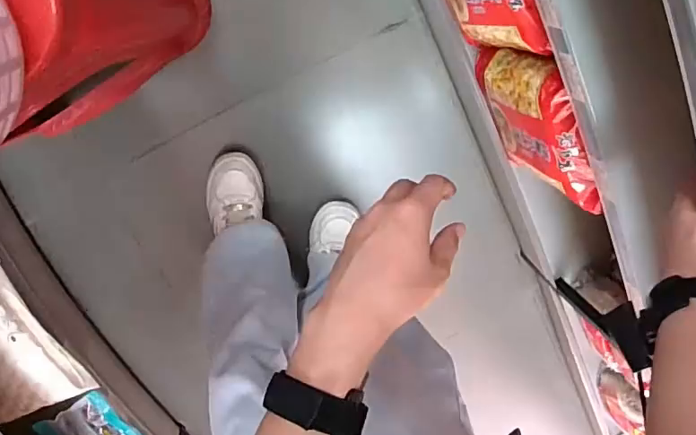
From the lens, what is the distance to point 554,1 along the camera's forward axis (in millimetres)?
475

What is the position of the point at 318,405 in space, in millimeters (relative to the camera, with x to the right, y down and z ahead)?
(-18, 98, 275)

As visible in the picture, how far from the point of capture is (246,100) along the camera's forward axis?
2.928ft

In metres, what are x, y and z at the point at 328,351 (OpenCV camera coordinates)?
(-0.012, 0.073, 0.298)

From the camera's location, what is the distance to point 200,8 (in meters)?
0.774

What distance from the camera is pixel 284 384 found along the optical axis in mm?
301

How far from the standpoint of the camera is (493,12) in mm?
601

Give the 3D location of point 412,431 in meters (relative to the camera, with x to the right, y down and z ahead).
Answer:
(0.056, 0.217, 0.526)

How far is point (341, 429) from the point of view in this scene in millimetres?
288

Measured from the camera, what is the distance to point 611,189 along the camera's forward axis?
23.04 inches

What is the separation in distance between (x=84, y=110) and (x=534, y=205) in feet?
2.357

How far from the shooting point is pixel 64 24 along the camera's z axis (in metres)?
0.395

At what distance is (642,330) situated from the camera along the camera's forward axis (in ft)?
1.378
